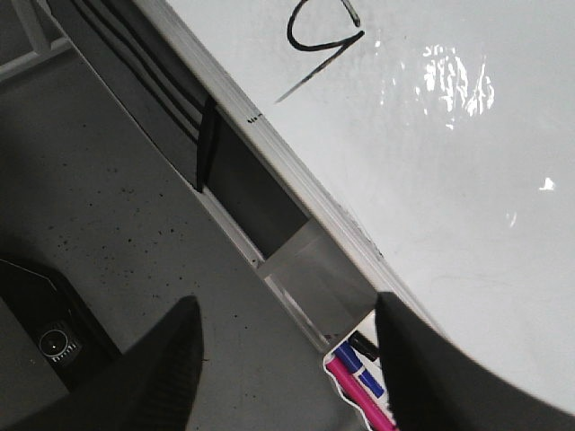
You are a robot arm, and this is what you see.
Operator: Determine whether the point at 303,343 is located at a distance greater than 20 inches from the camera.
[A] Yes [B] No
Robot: [A]
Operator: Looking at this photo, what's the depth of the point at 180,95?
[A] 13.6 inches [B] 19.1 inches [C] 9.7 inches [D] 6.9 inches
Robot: [B]
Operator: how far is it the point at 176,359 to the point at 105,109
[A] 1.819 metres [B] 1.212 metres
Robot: [B]
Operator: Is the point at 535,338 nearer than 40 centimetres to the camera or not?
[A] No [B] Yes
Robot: [B]
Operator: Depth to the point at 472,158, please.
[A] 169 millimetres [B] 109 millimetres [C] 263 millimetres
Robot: [C]
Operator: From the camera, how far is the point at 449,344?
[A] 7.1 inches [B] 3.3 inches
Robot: [B]
